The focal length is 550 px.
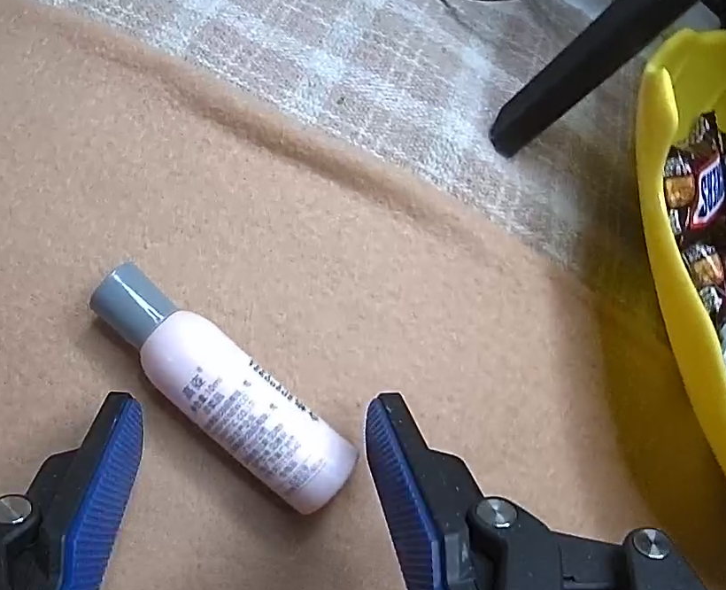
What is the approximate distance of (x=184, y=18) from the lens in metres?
0.158

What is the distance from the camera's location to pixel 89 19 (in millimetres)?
146

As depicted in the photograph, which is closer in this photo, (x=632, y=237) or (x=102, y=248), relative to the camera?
(x=102, y=248)

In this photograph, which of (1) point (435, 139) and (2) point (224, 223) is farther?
(1) point (435, 139)

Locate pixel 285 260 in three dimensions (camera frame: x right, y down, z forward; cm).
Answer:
(-2.1, -0.9, 14.6)

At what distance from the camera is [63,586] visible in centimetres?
6.1

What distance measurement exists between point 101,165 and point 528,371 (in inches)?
5.44

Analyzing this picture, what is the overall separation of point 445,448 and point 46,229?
12.4 centimetres

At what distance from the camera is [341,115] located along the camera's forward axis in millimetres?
165

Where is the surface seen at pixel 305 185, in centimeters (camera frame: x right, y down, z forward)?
(-1.6, -3.1, 15.3)

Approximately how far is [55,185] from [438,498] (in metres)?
0.124

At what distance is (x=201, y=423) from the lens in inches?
4.63

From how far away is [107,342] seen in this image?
0.126m

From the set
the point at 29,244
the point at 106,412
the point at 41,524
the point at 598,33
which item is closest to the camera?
the point at 41,524

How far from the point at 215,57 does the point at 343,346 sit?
0.324ft

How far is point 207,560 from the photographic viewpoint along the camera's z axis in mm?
120

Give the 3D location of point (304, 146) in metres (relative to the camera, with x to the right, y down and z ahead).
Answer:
(-0.017, -0.044, 0.156)

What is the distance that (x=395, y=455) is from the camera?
0.101 metres

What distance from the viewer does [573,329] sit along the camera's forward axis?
0.555 ft

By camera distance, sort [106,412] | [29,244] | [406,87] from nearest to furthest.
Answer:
[106,412]
[29,244]
[406,87]

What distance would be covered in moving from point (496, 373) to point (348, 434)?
48 mm

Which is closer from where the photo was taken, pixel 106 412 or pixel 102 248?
pixel 106 412

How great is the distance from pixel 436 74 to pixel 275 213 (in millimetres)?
82
